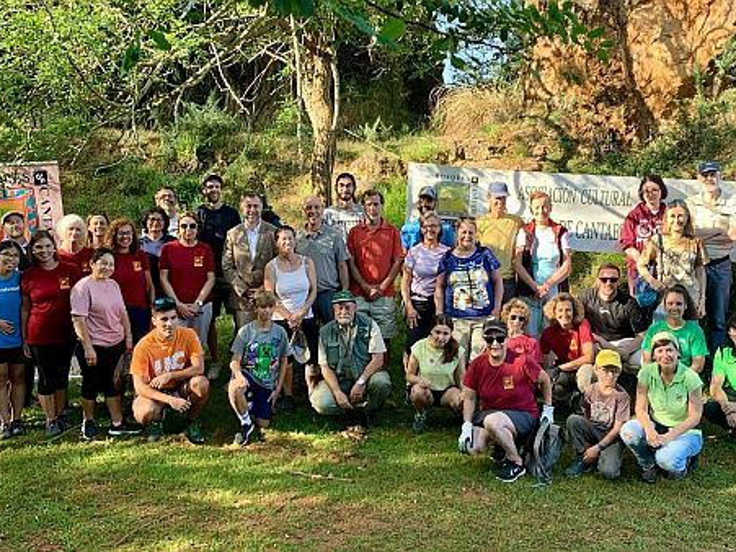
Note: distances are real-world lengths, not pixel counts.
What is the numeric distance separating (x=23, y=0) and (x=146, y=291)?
303cm

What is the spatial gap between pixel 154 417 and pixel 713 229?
15.7 feet

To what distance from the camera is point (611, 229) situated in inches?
349

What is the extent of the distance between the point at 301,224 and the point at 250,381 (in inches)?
198

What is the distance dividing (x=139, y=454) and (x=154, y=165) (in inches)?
283

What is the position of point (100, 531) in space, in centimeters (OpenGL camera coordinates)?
(-158, -151, -525)

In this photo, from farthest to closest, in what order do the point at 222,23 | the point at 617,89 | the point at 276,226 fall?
the point at 617,89, the point at 222,23, the point at 276,226

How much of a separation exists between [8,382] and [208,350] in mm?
1690

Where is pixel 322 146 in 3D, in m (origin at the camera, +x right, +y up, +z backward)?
(-0.49, 1.40, -9.52)

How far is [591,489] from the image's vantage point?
5.75 metres

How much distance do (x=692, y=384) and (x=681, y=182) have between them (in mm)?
3236

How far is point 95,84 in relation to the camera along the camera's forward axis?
328 inches

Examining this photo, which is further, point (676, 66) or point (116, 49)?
point (676, 66)

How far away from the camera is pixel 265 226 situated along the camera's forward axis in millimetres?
7320

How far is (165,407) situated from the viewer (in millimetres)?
6689

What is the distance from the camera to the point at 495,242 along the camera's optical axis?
7285 millimetres

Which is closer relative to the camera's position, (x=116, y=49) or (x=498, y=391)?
(x=498, y=391)

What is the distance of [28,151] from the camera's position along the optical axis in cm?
854

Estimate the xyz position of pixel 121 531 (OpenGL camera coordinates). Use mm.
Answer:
(-1452, -1506, -5245)

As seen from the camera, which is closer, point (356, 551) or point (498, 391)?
point (356, 551)

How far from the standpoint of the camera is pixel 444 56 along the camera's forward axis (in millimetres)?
5139

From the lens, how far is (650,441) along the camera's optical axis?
5.81 m

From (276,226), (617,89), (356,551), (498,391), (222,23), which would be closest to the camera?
(356,551)
